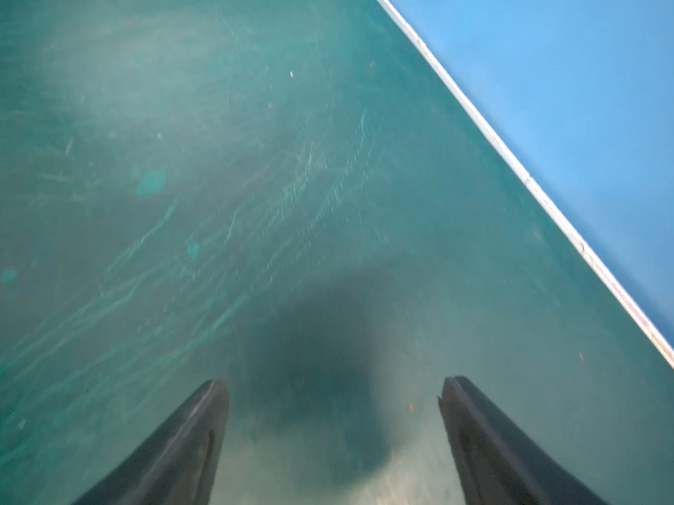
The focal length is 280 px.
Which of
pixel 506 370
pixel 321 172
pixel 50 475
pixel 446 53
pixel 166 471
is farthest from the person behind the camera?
pixel 446 53

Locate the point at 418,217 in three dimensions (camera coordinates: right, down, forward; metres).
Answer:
(0.055, -0.022, 0.192)

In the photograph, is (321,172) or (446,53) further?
(446,53)

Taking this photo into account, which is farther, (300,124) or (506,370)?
(300,124)

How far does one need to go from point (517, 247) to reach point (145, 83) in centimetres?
28.7

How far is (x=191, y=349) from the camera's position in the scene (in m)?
0.148

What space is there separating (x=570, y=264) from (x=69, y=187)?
1.065 feet

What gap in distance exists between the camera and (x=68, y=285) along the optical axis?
151 mm

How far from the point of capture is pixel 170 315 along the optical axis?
5.99 inches

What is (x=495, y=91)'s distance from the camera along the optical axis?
23.5 cm

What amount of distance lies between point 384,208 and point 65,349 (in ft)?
0.631

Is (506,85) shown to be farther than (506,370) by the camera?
Yes

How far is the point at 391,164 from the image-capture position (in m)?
0.205

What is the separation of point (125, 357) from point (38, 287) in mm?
63

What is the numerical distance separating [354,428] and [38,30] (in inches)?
13.74

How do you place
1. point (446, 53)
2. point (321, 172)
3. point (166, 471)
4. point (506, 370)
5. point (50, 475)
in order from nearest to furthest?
point (166, 471)
point (50, 475)
point (506, 370)
point (321, 172)
point (446, 53)

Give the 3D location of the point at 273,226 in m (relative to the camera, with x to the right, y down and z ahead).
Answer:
(-0.040, -0.015, 0.177)

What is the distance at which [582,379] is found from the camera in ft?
0.554

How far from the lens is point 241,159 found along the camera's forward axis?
0.191 meters

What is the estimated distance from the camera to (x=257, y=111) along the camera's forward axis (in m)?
0.207

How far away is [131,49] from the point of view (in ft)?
0.701

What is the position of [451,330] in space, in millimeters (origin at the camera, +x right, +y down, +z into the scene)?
(66, 43, 169)

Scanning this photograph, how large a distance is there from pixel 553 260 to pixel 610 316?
44mm
